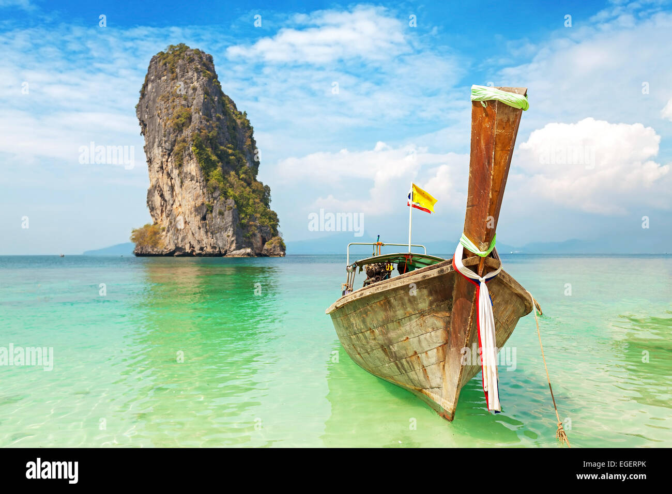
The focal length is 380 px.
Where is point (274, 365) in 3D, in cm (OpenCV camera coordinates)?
(-142, 272, 884)

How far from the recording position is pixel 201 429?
5496 millimetres

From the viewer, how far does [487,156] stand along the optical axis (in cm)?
409

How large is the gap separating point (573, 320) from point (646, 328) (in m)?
2.17

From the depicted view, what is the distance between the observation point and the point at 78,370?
8.41 metres

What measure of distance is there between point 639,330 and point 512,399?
29.1 ft

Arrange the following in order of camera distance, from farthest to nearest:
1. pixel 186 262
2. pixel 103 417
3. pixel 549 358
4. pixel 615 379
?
pixel 186 262
pixel 549 358
pixel 615 379
pixel 103 417

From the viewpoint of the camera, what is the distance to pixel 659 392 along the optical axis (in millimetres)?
6758

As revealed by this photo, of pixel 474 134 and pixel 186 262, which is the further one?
pixel 186 262

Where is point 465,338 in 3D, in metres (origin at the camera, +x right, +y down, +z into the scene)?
(1.68, 1.18, 4.97)

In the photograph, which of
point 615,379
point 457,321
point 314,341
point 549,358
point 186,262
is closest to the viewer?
point 457,321

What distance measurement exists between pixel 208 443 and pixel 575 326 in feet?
41.9

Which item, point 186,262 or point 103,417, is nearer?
point 103,417

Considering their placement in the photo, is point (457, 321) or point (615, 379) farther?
point (615, 379)

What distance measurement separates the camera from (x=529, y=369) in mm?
8367

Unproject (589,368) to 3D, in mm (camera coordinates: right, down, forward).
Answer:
(5508, 2644, 8328)

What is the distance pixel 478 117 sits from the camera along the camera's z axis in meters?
3.98

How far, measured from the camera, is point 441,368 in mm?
5352

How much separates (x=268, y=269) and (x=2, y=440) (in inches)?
1690

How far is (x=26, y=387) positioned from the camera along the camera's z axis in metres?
7.36

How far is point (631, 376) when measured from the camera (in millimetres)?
7730

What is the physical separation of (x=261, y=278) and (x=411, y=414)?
29.7 m

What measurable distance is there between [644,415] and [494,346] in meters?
3.14
